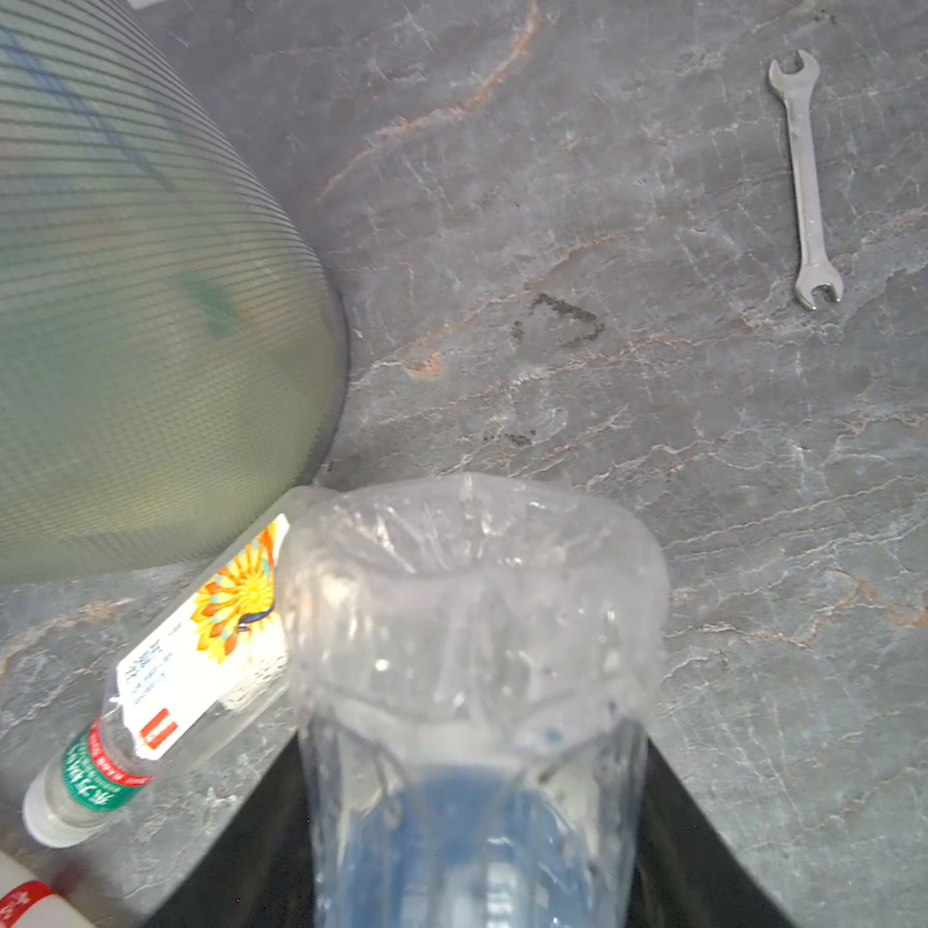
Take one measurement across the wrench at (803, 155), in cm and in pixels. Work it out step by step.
Actual span: about 11.7 cm
Opposite edges: (793, 72), (820, 287)
Span in the image = sqrt((820 - 793)^2 + (287 - 72)^2) = 217 px
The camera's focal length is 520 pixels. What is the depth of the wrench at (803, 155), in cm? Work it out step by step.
Distance = focal length * actual span / span in the image = 520 * 11.7 / 217 = 28.0 cm
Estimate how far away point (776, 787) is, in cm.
23.2
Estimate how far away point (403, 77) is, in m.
0.34
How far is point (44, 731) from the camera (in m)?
0.31
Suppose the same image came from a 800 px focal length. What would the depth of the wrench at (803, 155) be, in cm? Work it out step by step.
Distance = focal length * actual span / span in the image = 800 * 11.7 / 217 = 43.1 cm
